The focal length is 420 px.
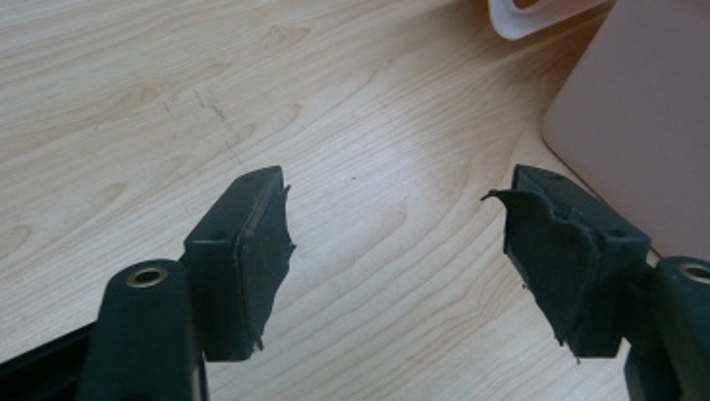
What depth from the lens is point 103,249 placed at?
0.726 feet

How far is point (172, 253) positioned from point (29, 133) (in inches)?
4.81

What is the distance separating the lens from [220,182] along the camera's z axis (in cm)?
24.7

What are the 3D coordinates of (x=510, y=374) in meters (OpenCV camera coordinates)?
(0.078, 0.088, 0.205)

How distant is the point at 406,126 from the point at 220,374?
0.184m

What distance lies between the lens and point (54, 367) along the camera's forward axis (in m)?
0.067

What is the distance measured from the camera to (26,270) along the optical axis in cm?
21.3

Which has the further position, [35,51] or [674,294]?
[35,51]

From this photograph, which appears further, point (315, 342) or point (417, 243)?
point (417, 243)

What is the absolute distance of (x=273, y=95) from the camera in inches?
11.17

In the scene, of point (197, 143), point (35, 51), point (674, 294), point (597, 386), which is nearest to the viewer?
point (674, 294)

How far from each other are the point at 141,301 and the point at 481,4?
0.370 meters

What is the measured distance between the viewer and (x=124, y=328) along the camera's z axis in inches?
2.43

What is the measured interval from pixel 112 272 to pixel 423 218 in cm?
16.9

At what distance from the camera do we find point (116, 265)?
8.58 inches

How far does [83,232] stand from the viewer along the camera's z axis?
0.739 feet

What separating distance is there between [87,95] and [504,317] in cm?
28.7

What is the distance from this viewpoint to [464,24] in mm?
339

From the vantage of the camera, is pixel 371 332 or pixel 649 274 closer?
pixel 649 274

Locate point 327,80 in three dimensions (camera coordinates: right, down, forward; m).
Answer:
(-0.019, -0.085, 0.295)

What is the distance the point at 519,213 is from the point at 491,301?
136 mm

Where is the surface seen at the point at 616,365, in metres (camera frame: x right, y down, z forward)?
(0.136, 0.086, 0.211)

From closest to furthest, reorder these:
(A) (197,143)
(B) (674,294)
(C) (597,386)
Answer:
(B) (674,294)
(C) (597,386)
(A) (197,143)
